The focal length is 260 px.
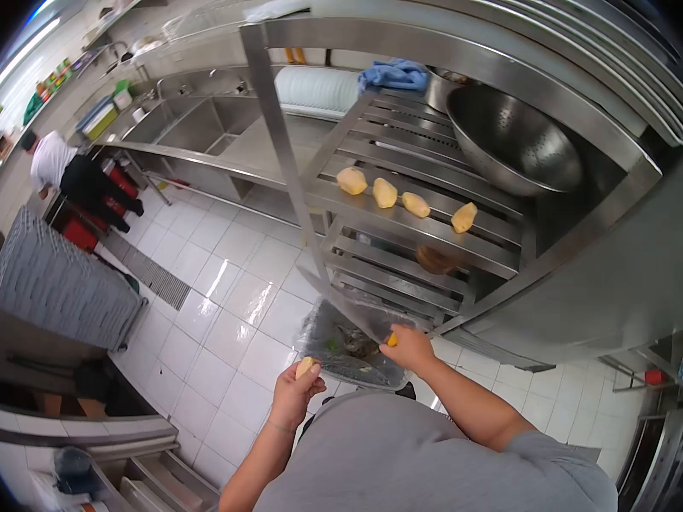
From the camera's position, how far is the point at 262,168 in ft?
2.96

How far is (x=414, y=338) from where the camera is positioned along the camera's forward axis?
0.52m

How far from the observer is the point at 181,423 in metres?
1.12

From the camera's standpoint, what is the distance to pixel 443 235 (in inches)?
17.08

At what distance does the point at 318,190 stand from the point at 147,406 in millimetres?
1732

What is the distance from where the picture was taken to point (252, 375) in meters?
1.26

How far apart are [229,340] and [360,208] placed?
1264 mm

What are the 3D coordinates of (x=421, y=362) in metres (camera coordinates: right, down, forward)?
(0.161, 0.212, 0.478)

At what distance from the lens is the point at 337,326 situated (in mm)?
1098

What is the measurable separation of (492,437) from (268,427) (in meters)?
0.38

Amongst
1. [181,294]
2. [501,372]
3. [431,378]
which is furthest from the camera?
[181,294]

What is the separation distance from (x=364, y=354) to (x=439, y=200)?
0.85 m

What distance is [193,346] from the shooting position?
1324 millimetres

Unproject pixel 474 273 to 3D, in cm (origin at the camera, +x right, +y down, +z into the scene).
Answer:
(39.3, 4.7, 70.6)

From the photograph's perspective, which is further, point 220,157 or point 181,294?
point 181,294

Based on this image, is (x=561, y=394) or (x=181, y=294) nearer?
(x=561, y=394)

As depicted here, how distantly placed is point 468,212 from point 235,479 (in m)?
0.62

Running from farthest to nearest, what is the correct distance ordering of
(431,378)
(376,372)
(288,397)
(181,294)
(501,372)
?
1. (181,294)
2. (501,372)
3. (376,372)
4. (431,378)
5. (288,397)

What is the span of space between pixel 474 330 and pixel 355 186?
2.434ft

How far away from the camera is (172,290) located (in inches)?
57.76

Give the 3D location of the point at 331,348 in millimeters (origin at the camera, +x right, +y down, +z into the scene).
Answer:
(-39, 350, 956)

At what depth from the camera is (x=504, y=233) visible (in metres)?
0.42

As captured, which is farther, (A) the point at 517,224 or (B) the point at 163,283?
(B) the point at 163,283
